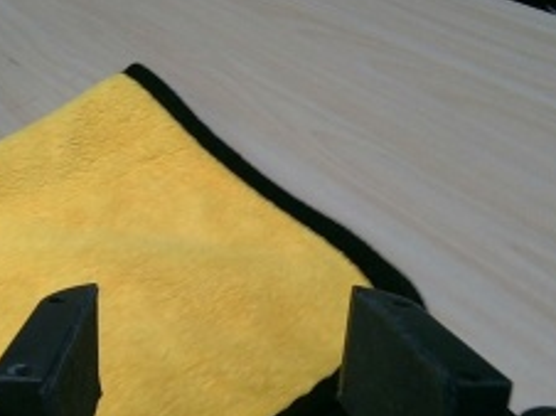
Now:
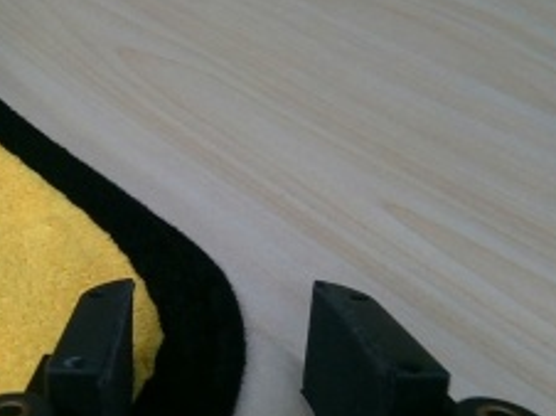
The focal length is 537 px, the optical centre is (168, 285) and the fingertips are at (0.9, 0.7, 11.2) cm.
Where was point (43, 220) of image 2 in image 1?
[297, 241]
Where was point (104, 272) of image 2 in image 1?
[343, 272]
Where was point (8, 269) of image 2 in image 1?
[281, 267]
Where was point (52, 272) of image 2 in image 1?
[310, 270]
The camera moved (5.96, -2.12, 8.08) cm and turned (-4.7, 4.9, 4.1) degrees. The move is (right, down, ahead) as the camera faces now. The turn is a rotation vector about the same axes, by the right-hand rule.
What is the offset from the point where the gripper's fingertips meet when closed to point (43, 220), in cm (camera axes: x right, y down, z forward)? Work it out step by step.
In image 1: (297, 241)
Lens distortion: small
Corrected for the turn = (297, 241) rotated by (4.7, -4.9, -4.1) degrees = (245, 190)
Parallax in x = 245 - 43 = 202 px
Pixels from centre = 245 - 168 = 77 px
Depth = (focal length × move right - pixels from centre × move ahead) / parallax = (537 × 5.96 - 77 × 8.08) / 202 = (3200.52 - 622.16) / 202 = 2578.36 / 202 = 12.8 cm
Right of the camera = (x - centre x) × depth / focal length = (43 - 168) × 12.8 / 537 = -3.0 cm
Down from the camera = (y - centre y) × depth / focal length = (220 - 285) × 12.8 / 537 = -1.5 cm
From the fingertips = (right, down, depth) - fingertips = (-3.0, -1.5, 12.8) - (0.9, 0.7, 11.2) = (-3.9, -2.2, 1.6) cm
Between the fingers? no
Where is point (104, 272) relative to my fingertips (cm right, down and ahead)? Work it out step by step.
In image 1: (343, 272)
Lens distortion: small
Corrected for the turn = (343, 272) rotated by (4.7, -4.9, -4.1) degrees = (291, 218)
Parallax in x = 291 - 104 = 187 px
Pixels from centre = 291 - 168 = 123 px
Depth = (focal length × move right - pixels from centre × move ahead) / parallax = (537 × 5.96 - 123 × 8.08) / 187 = (3200.52 - 993.84) / 187 = 2206.68 / 187 = 11.8 cm
Right of the camera = (x - centre x) × depth / focal length = (104 - 168) × 11.8 / 537 = -1.4 cm
Down from the camera = (y - centre y) × depth / focal length = (272 - 285) × 11.8 / 537 = -0.3 cm
From the fingertips = (right, down, depth) - fingertips = (-1.4, -0.3, 11.8) - (0.9, 0.7, 11.2) = (-2.3, -1.0, 0.6) cm
Between the fingers? maybe
